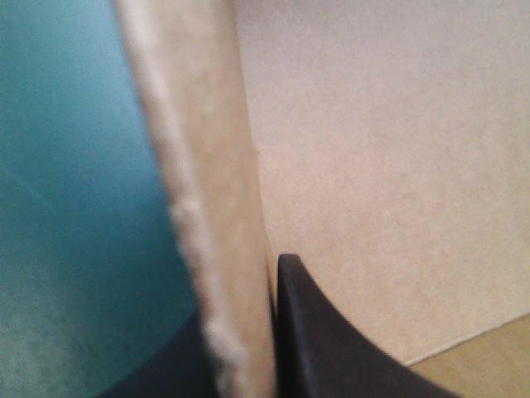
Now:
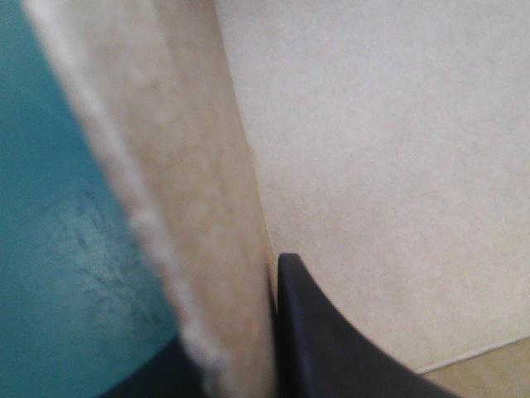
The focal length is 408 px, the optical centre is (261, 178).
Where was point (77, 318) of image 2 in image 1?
[22, 350]
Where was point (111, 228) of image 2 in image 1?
[60, 274]
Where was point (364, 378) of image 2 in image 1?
on the gripper
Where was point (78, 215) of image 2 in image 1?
[35, 264]
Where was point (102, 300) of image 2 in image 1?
[45, 334]
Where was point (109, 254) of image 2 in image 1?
[56, 295]
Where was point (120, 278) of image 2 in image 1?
[62, 315]
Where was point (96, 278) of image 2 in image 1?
[43, 315]
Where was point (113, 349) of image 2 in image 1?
[50, 377]
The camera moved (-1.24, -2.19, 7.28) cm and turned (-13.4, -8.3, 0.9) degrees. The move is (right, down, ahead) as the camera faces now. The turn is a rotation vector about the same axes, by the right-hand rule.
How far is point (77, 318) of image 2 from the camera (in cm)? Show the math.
Match in image 1: (22, 350)
Lens distortion: small
With the camera's turn undone = (22, 350) rotated by (13.4, 8.3, -0.9) degrees = (110, 241)
Disparity in y = 241 - 318 = -77 px
Pixels from centre = 241 - 178 = 63 px
Depth = (focal length * move down - pixels from centre * move ahead) / disparity = (408 * (-2.19) - 63 * 7.28) / (-77) = (-893.52 - 458.64) / (-77) = -1352.16 / (-77) = 17.6 cm
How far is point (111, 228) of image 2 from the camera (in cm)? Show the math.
Match in image 1: (60, 274)
Lens distortion: small
With the camera's turn undone = (60, 274) rotated by (13.4, 8.3, -0.9) degrees = (134, 177)
Disparity in y = 177 - 228 = -51 px
Pixels from centre = 177 - 178 = -1 px
Depth = (focal length * move down - pixels from centre * move ahead) / disparity = (408 * (-2.19) - (-1) * 7.28) / (-51) = (-893.52 - (-7.28)) / (-51) = -886.24 / (-51) = 17.4 cm
